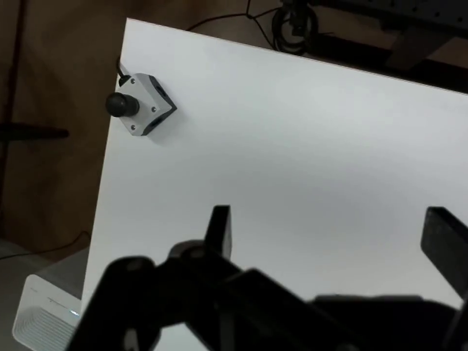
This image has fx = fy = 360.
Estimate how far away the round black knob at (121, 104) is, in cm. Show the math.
Real span ≈ 4.8 cm
Edge pixels: (106, 103), (138, 107)
Span in pixels = √((138 - 106)² + (107 - 103)²) = 32 px
Depth = focal length · real span / span in pixels = 360 · 4.8 / 32 = 54.0 cm
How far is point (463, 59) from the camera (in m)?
1.205
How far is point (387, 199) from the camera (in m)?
0.584
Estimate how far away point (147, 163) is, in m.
0.654
